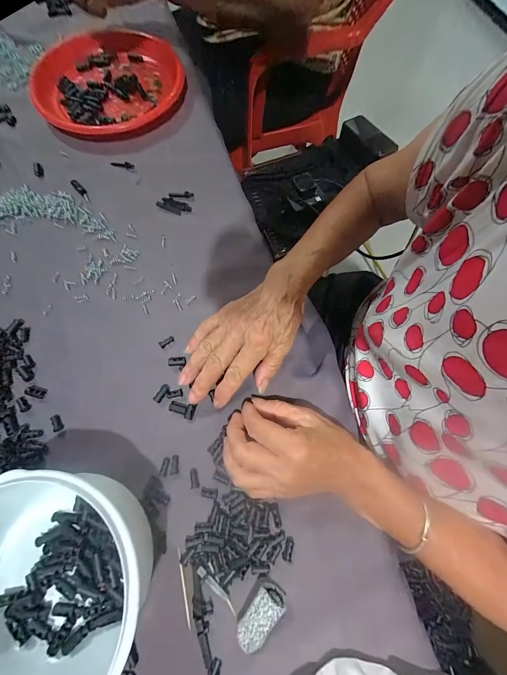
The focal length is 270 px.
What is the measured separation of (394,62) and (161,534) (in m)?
0.91

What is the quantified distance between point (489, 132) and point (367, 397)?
24.9 centimetres

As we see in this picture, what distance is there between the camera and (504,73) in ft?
0.55

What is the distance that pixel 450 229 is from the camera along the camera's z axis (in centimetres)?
22.1

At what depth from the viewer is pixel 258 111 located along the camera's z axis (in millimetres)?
618

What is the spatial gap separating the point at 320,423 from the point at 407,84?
84.1 centimetres

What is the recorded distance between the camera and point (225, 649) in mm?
230

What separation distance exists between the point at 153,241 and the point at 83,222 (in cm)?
9.9

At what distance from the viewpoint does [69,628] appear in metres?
0.23

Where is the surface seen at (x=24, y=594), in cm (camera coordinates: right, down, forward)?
(-19.5, 22.0, 23.1)

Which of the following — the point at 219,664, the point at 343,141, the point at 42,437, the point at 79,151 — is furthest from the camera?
the point at 343,141

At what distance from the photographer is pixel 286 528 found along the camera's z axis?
0.26 meters

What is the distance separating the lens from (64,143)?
0.40m

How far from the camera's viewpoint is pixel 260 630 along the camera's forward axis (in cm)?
22.4

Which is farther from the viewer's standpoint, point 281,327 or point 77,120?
point 77,120

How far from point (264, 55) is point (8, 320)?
64.8 cm

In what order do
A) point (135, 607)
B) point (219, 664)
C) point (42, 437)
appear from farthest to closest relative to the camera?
point (42, 437) → point (219, 664) → point (135, 607)

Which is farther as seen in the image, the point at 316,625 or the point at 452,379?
the point at 316,625

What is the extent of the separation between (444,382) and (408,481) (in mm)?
116

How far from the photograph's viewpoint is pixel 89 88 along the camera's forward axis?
1.374 ft

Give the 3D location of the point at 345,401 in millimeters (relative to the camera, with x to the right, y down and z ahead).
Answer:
(101, 70, 298)

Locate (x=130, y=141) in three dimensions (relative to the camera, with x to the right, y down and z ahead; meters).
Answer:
(-0.181, -0.287, 0.396)

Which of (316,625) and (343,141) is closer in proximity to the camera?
(316,625)
